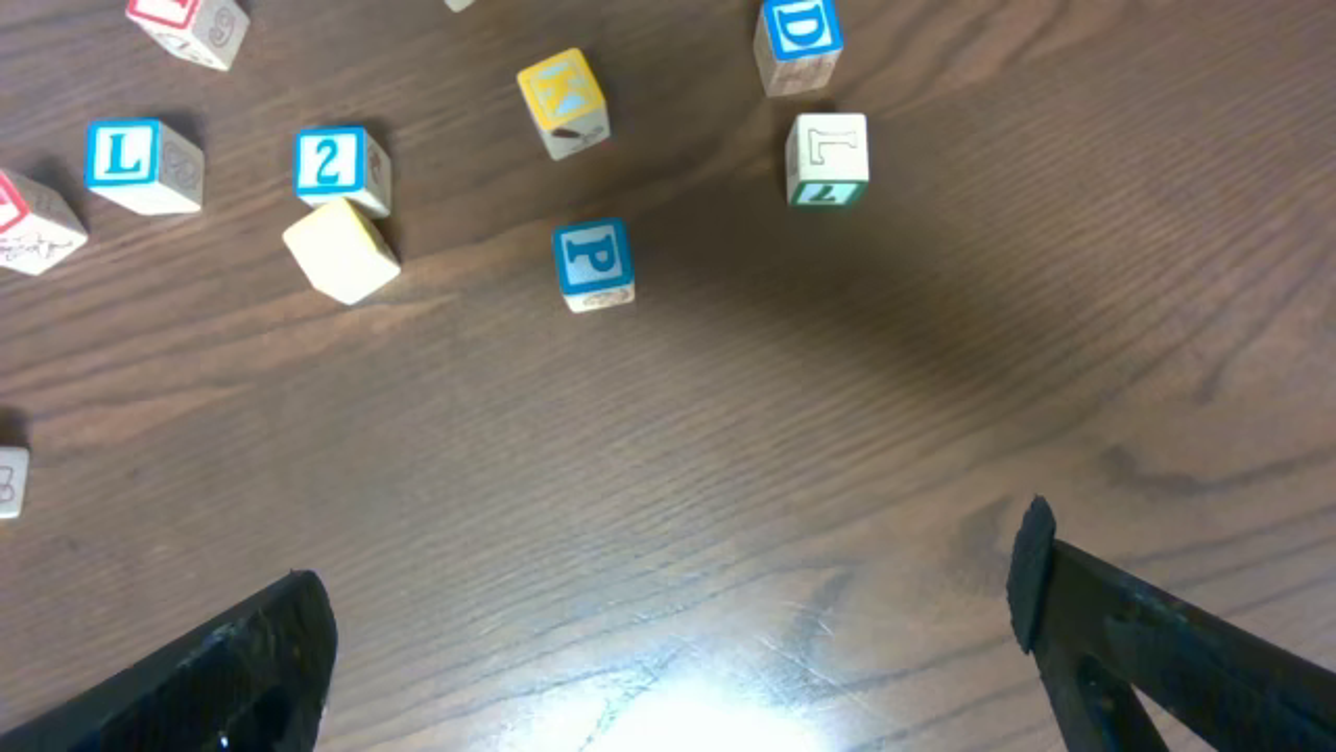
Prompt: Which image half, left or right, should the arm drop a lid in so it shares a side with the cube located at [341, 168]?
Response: left

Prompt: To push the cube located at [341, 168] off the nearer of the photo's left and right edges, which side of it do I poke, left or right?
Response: right

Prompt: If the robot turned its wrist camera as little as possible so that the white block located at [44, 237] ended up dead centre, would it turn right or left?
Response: left

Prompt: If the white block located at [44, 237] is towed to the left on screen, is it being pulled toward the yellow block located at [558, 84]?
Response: no

